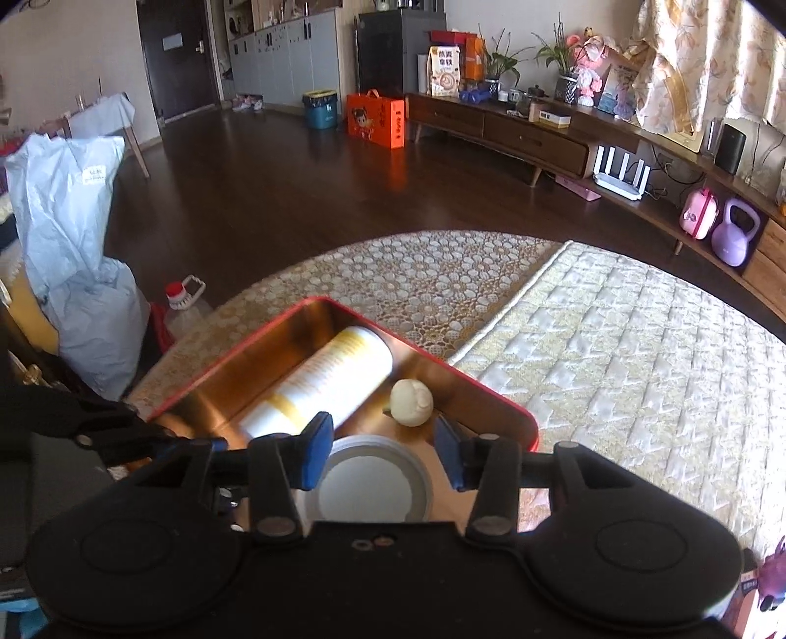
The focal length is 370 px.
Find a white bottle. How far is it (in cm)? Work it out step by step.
Location: (320, 387)
Edge pixels: (296, 368), (343, 422)
Apparent size = sqrt((343 - 296)**2 + (422 - 368)**2) = 72 px
Actual size ~ 4.6 cm
Distance = focal length * actual size / apparent size = 370 * 4.6 / 72 = 23.6 cm
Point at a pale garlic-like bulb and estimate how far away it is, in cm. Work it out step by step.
Location: (412, 401)
Edge pixels: (407, 426), (416, 379)
Apparent size = sqrt((416 - 407)**2 + (426 - 379)**2) = 48 px
Actual size ~ 3.2 cm
Distance = focal length * actual size / apparent size = 370 * 3.2 / 48 = 24.7 cm
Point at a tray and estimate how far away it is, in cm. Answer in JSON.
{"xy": [491, 397], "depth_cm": 20.0}
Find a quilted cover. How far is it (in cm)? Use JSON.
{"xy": [613, 354], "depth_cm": 29.1}
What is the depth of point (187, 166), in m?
2.235
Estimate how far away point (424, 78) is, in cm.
174.9
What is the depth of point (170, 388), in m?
0.286
